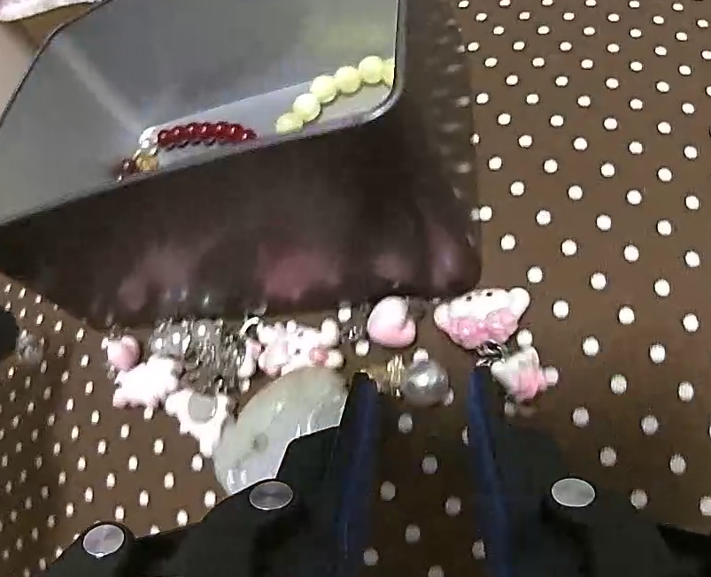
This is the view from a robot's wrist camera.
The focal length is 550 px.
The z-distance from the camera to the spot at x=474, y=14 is 19 cm.
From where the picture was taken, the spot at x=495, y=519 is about 8 cm away.
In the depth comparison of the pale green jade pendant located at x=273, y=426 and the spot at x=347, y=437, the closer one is the spot at x=347, y=437.
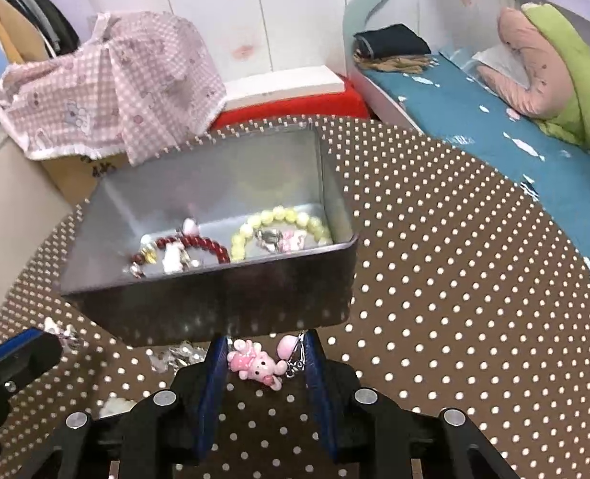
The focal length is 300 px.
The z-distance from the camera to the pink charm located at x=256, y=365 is 14 cm.
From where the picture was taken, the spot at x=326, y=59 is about 134 cm away.
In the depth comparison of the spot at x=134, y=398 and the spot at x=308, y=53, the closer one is the spot at x=134, y=398.
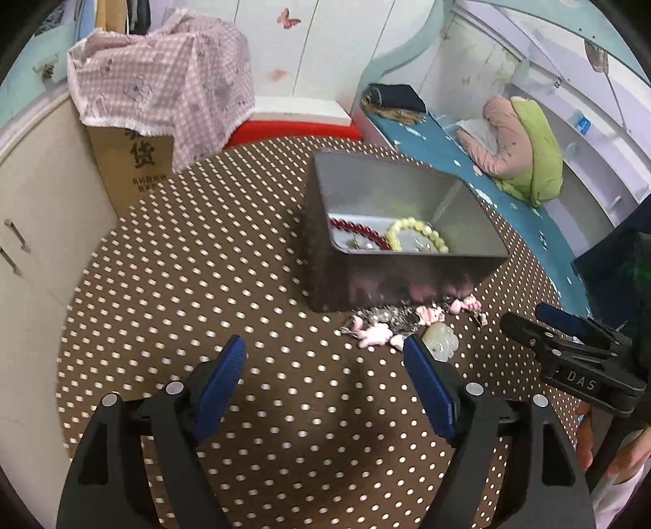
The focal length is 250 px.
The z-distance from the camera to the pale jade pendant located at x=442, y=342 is 17 cm.
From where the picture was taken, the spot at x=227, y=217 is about 20 cm away.
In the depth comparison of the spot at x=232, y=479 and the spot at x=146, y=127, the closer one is the spot at x=232, y=479.
